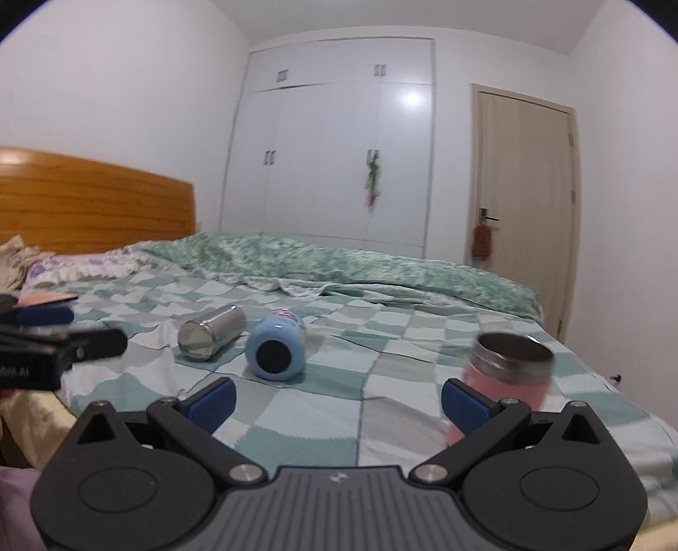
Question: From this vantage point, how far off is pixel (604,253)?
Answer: About 150cm

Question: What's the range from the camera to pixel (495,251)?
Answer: About 200cm

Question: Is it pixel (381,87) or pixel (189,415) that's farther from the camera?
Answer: Pixel (381,87)

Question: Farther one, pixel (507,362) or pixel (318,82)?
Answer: Pixel (318,82)

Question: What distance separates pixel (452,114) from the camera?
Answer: About 191cm

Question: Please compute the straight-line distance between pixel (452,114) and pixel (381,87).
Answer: About 59cm

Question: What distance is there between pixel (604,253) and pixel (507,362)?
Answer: About 207cm

